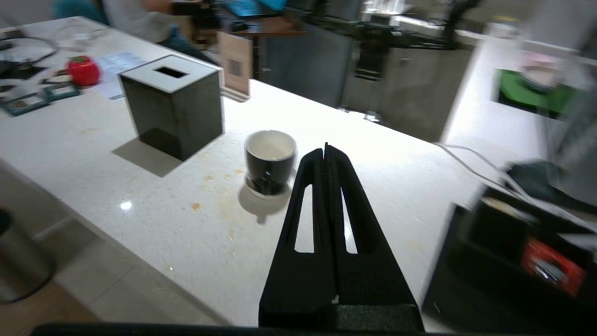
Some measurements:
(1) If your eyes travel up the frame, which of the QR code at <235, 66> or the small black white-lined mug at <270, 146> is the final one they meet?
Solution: The QR code
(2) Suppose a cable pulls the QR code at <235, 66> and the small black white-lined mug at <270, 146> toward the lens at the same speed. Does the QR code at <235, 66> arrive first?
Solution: No
